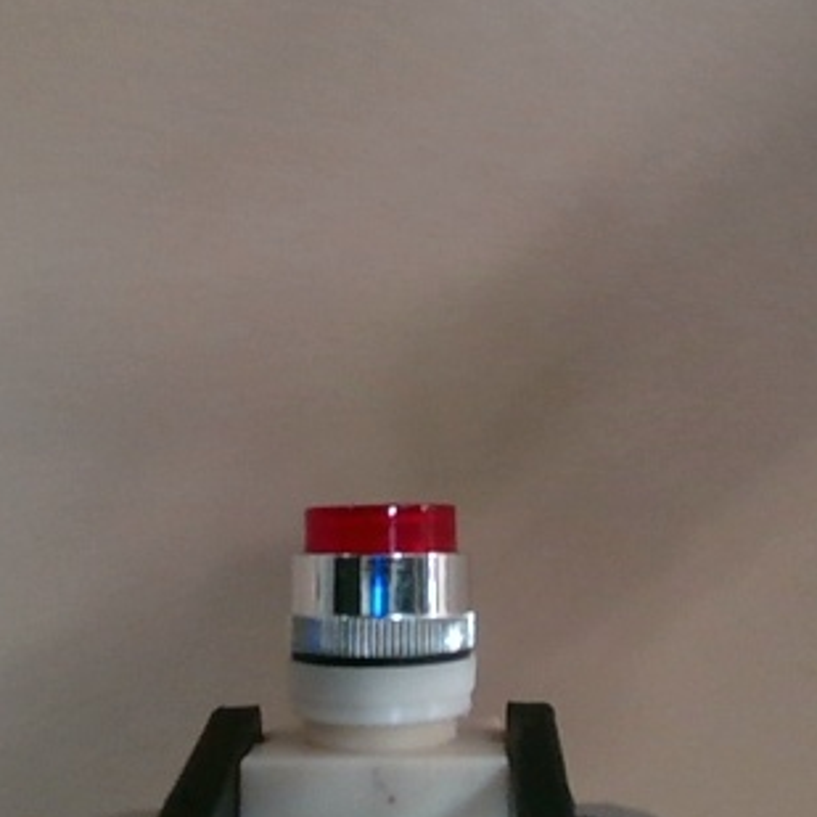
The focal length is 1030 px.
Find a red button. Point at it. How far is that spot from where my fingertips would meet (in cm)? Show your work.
Where the fingertips would meet: at (382, 763), depth ≈ 16.4 cm
Red button: at (405, 524), depth ≈ 15.8 cm
Forward = object depth − fingertip depth = 15.8 − 16.4 = -0.6 cm
Right of the fingertips ≈ 0.4 cm
Down from the fingertips ≈ -3.9 cm
Total distance = √(forward² + right² + down²) = √((-0.6)² + 0.4² + (-3.9)²) = 4.0 cm
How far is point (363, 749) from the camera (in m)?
0.153
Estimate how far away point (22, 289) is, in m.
0.205
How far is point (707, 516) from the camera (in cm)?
22.9
